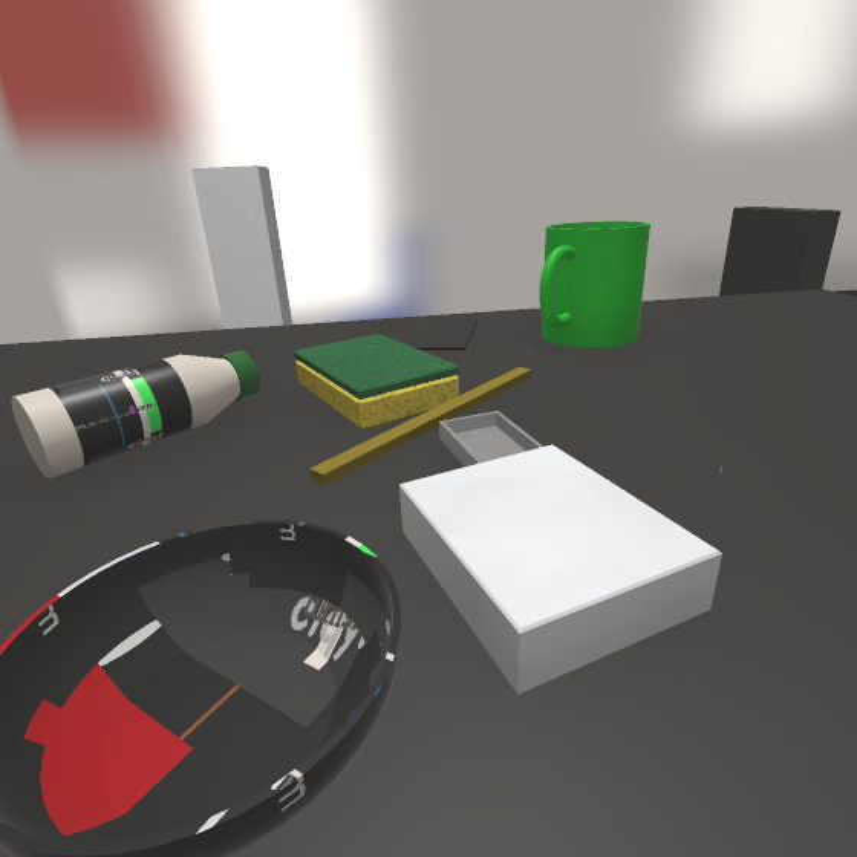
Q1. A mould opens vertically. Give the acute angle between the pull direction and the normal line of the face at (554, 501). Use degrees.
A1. 0

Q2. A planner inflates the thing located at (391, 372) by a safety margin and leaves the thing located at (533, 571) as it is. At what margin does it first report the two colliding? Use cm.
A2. 11

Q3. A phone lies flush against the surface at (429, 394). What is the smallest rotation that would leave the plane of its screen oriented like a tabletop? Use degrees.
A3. 89

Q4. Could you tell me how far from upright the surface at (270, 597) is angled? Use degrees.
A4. 48

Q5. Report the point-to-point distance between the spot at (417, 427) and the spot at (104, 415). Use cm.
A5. 16

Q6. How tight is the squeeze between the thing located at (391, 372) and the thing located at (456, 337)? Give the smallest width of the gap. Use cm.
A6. 4

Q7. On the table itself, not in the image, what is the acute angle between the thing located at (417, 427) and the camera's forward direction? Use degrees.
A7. 42

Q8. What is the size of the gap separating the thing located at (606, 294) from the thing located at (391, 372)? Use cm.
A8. 11

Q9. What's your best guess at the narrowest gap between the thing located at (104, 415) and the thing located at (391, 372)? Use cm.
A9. 3

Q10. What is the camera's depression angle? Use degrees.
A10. 24

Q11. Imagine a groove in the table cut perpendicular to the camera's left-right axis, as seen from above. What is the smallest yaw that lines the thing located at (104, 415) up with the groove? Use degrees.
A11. 43

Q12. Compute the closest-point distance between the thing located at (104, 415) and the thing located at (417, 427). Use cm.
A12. 9

